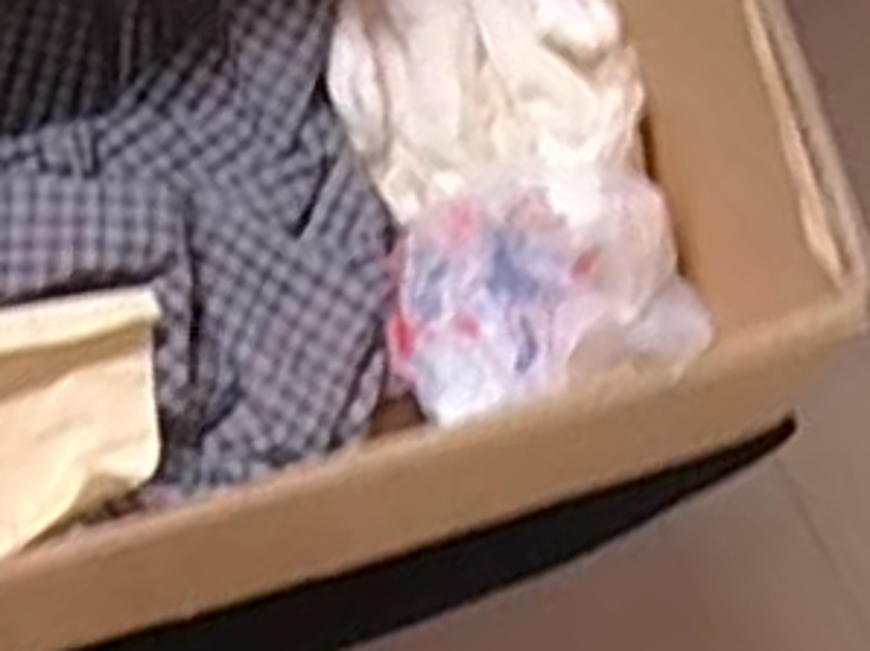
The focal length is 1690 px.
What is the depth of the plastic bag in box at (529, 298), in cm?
66.8
